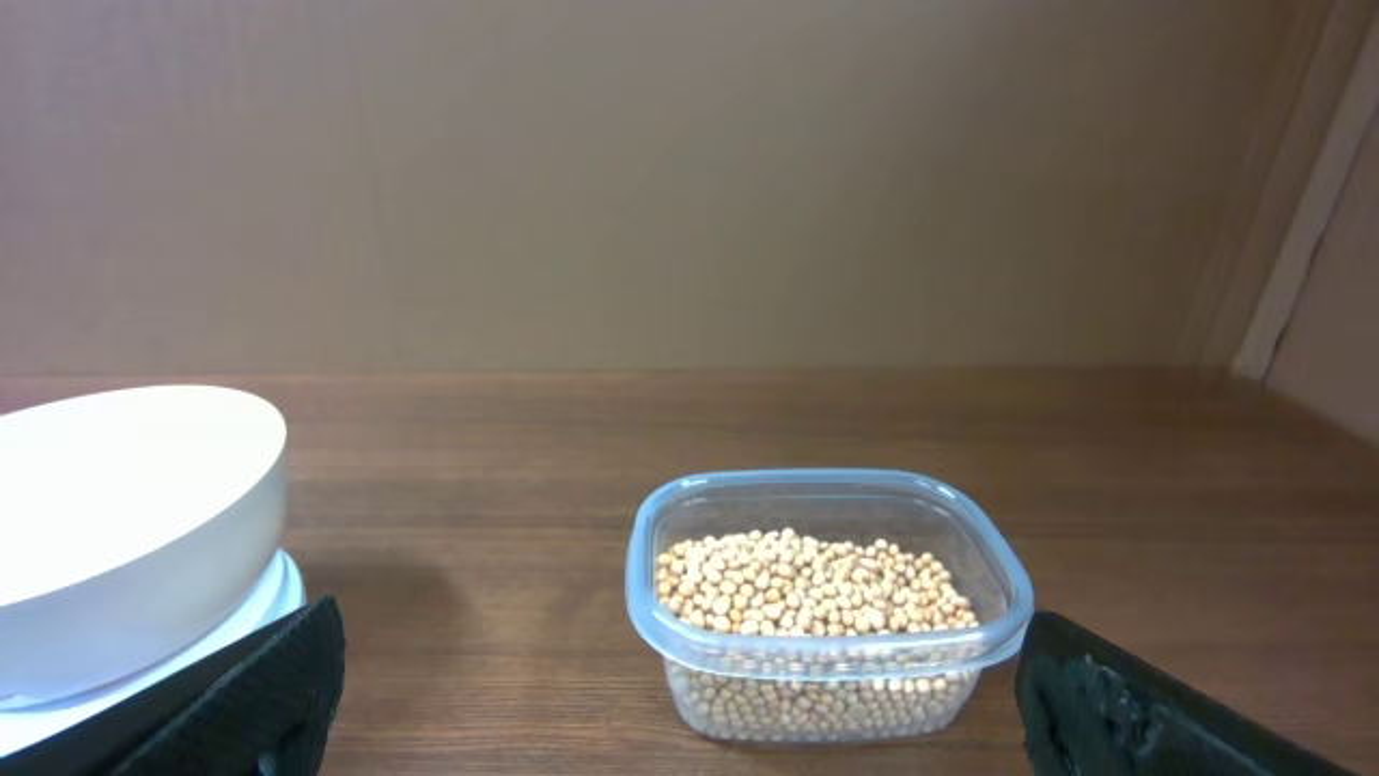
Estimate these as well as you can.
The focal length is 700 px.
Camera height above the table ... 0.260 metres.
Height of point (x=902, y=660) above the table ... 0.069 metres.
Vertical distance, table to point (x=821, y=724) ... 0.023 metres.
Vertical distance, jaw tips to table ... 0.188 metres.
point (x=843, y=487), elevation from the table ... 0.069 metres.
